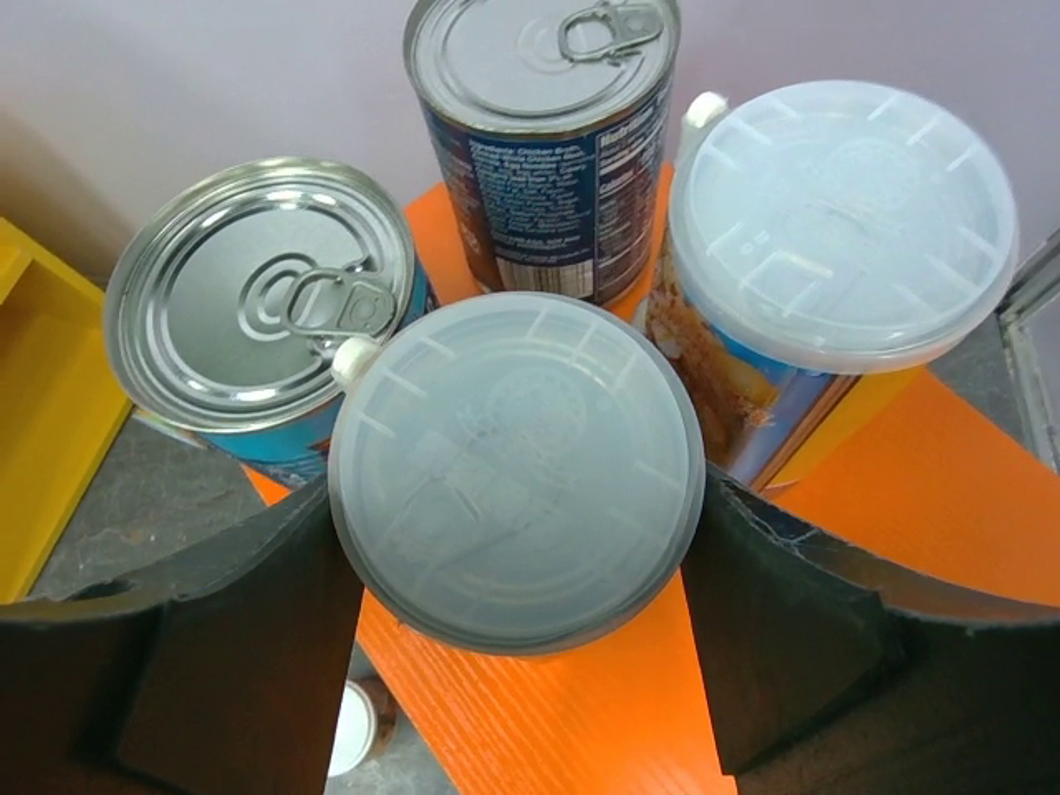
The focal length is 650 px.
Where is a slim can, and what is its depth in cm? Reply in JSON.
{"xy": [542, 95], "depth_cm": 18.9}
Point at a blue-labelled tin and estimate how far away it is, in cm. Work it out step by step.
Position in the image: (277, 260)
Edge pixels: (180, 428), (353, 169)
Size in pixels = sqrt((353 - 180)^2 + (428 - 169)^2) = 311 px
True size ≈ 8.6 cm
Distance from the camera = focal length * true size / size in pixels = 650 * 8.6 / 311 = 18.0 cm
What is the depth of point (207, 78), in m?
0.451
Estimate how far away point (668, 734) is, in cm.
22.0
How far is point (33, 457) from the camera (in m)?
0.657
